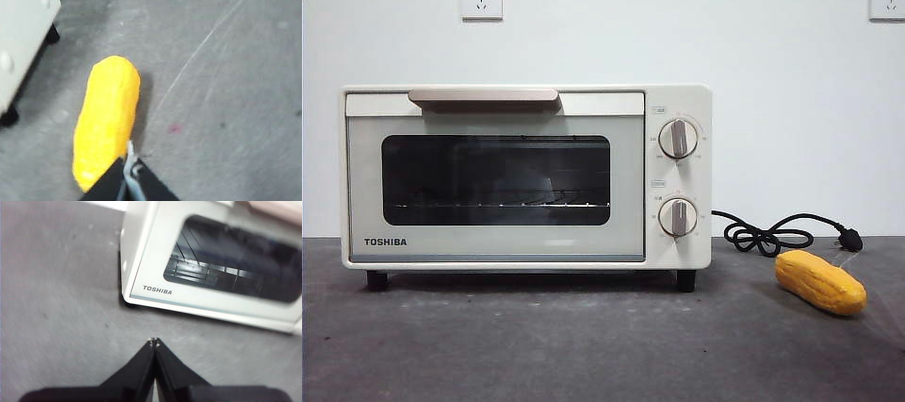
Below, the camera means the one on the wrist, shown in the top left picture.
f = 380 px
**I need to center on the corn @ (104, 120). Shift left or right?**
Left.

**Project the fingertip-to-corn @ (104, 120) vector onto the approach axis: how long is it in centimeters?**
13.2 centimetres.

